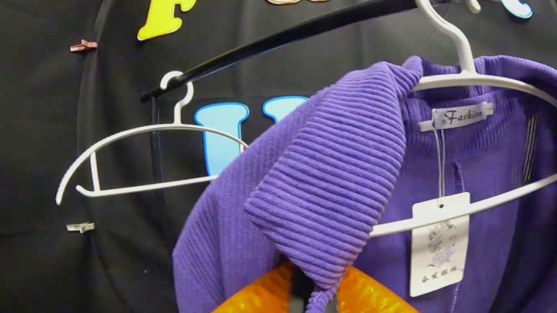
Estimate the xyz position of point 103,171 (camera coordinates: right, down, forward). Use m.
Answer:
(-0.626, 0.073, 0.814)

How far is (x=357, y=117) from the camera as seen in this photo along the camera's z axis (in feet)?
0.354

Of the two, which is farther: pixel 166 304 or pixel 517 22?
pixel 166 304

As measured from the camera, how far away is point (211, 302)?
14.3cm

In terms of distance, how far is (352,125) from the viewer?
106 mm

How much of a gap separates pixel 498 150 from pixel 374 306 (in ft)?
0.541

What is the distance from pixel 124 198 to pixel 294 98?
69.4 centimetres

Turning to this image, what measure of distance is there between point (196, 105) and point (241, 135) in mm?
170

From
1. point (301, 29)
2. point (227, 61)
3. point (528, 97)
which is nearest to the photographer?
point (528, 97)

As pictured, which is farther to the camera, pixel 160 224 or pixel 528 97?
pixel 160 224

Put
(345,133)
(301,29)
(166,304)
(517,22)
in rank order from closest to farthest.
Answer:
(345,133)
(301,29)
(517,22)
(166,304)

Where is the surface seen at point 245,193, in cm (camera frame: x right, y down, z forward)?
(-1.8, 2.3, 14.2)

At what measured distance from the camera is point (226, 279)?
0.140 m

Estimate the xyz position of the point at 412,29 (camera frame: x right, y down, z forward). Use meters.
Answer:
(0.378, -0.413, 0.623)

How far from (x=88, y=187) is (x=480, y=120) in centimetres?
106.9

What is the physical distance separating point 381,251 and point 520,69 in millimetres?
183

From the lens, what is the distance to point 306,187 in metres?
0.101

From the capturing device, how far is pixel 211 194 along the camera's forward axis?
15.2 centimetres

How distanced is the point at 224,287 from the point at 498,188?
213mm

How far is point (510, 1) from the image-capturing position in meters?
0.514

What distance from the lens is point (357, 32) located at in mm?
656

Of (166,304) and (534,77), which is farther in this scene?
(166,304)

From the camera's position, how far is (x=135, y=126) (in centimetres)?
78.9
